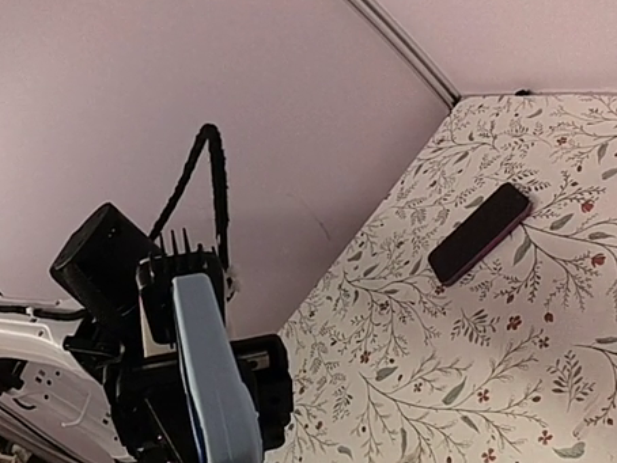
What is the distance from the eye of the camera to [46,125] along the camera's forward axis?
638 millimetres

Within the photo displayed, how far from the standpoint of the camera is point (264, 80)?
74.5 centimetres

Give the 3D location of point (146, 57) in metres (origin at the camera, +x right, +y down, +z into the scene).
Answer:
(-0.256, -0.279, 0.673)

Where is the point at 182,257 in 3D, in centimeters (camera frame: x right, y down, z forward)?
(-4.8, 1.0, 17.3)

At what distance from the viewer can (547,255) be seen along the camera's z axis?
1.445ft

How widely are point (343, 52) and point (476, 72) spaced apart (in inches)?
9.27

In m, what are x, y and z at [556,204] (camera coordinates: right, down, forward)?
(0.278, -0.033, 0.469)

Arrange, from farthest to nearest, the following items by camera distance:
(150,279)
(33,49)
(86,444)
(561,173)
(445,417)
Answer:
1. (86,444)
2. (33,49)
3. (561,173)
4. (445,417)
5. (150,279)

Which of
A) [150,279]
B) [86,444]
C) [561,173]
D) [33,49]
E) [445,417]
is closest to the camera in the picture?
[150,279]

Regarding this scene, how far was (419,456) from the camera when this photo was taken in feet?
1.328

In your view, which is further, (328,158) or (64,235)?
(328,158)

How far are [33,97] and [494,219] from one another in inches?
27.13

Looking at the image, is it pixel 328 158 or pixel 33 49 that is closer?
pixel 33 49

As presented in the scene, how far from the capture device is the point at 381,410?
0.485m

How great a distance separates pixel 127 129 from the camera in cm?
68.6

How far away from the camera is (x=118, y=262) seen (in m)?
0.266

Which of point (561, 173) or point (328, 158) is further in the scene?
point (328, 158)

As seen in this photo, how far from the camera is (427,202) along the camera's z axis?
682 millimetres

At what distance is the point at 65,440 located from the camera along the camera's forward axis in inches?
29.30

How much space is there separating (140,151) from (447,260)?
49.1 centimetres

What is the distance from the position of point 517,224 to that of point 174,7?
0.601m

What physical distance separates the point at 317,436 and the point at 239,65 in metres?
0.574

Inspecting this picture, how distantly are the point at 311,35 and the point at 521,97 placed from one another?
36.3 cm
